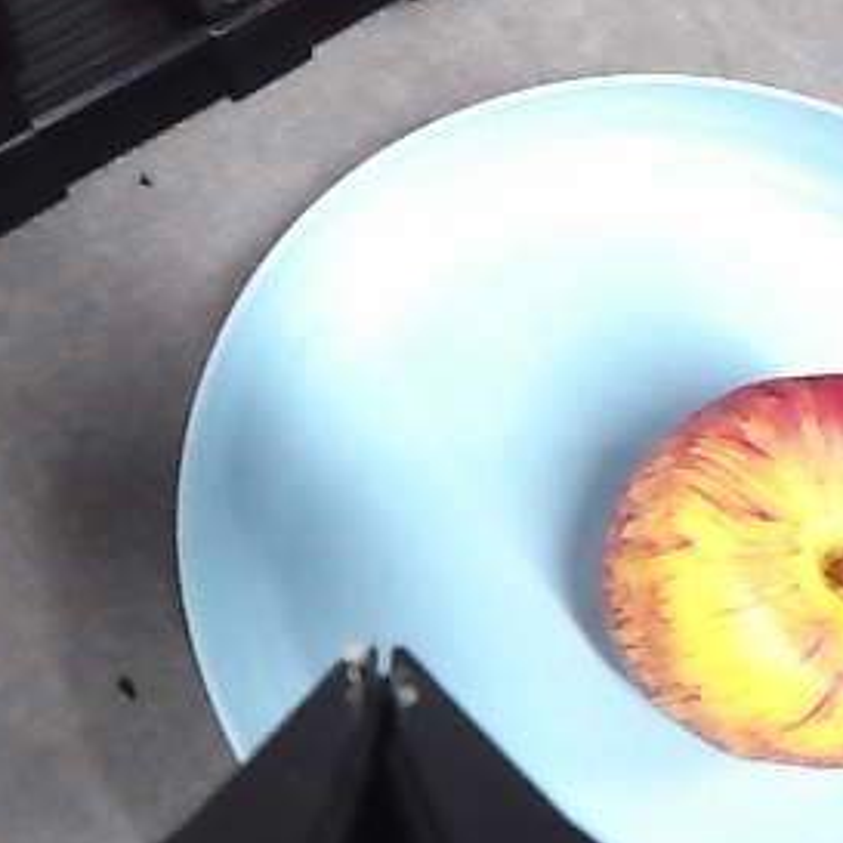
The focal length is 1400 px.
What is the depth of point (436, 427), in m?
0.308
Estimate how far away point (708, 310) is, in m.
0.319
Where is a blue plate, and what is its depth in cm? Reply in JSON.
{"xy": [449, 365], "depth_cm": 31.4}
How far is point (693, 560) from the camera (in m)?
0.253
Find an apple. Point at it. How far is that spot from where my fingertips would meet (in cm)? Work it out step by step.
Where the fingertips would meet: pixel (377, 695), depth: about 13.3 cm
Apple: pixel (819, 563), depth: about 25.1 cm
Ahead = object depth - fingertip depth = 25.1 - 13.3 = 11.8 cm
Right of the fingertips: about 7.9 cm
Down from the fingertips: about 0.0 cm
Total distance = sqrt(ahead^2 + right^2 + down^2) = sqrt(11.8^2 + 7.9^2 + 0.0^2) = 14.2 cm
